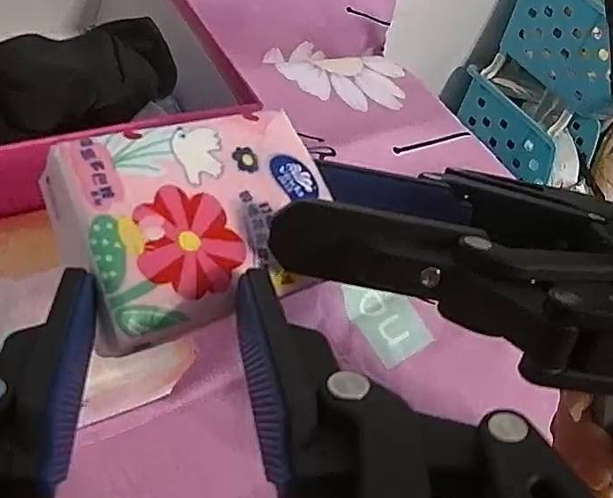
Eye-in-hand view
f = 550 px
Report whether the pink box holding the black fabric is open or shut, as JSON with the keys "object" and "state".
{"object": "pink box", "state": "open"}

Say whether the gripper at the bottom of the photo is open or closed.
It is open.

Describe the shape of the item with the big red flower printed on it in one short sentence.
It is a rectangular block with slightly rounded edges.

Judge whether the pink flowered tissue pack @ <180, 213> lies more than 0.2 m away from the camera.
No.

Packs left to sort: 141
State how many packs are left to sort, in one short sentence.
There are 141 packs left to sort.

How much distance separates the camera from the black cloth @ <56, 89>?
Around 0.182 m.

